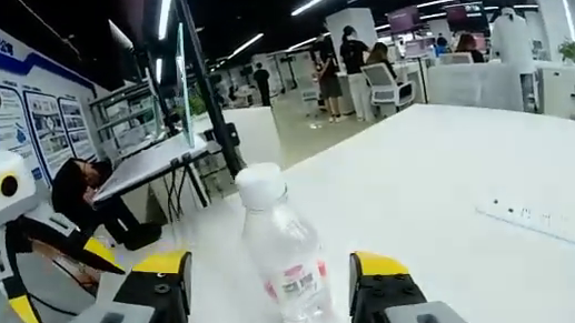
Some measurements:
Prompt: Any idea how wide the white bottle cap at pixel column 260, row 182 is in millimetres? No need to be exact. Reply in plain English.
Response: The physical width of the white bottle cap at pixel column 260, row 182 comes out to 31 mm.

Prompt: what is distance of the white bottle cap at pixel column 260, row 182 to the camera
Answer in millimetres. No need to be exact. Reply in plain English.
Response: Seen from the camera, the white bottle cap at pixel column 260, row 182 lies at a depth of 148 mm.

